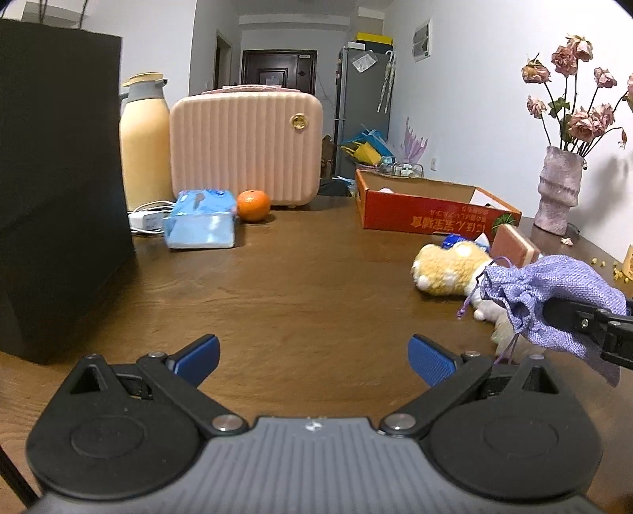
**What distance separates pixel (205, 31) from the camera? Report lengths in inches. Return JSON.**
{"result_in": 85.5}

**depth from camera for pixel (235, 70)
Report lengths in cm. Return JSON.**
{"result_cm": 367.8}

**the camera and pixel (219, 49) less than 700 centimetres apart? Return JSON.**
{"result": true}

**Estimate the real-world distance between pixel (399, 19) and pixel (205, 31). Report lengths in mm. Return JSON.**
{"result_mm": 1995}

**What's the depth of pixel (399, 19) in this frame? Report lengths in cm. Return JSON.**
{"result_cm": 217.0}

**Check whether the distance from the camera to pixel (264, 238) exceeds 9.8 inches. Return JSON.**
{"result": true}

